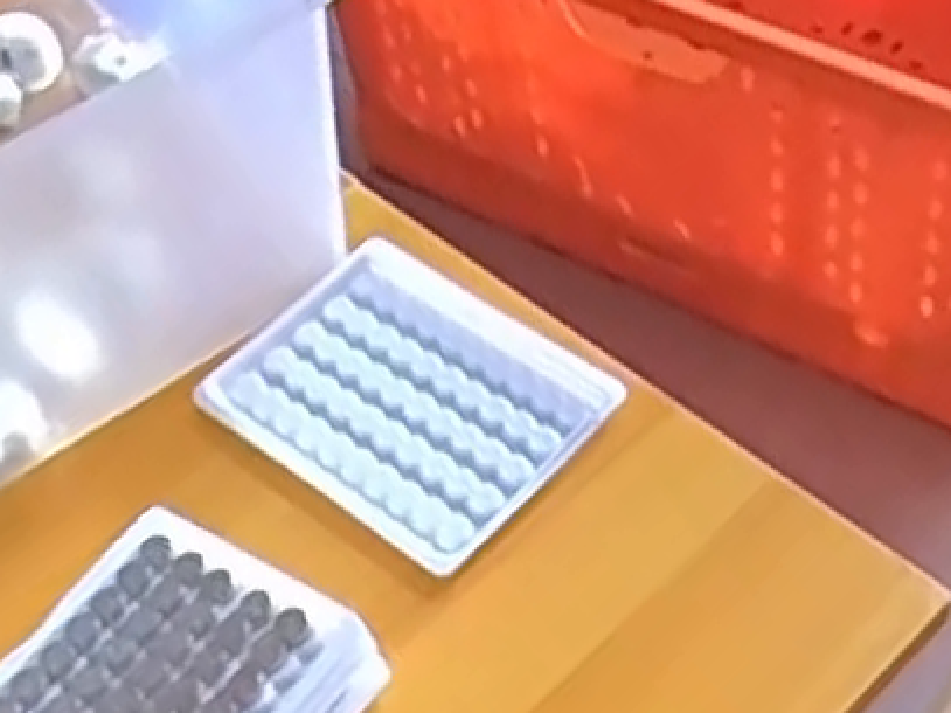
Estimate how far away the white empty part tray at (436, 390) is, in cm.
61.0
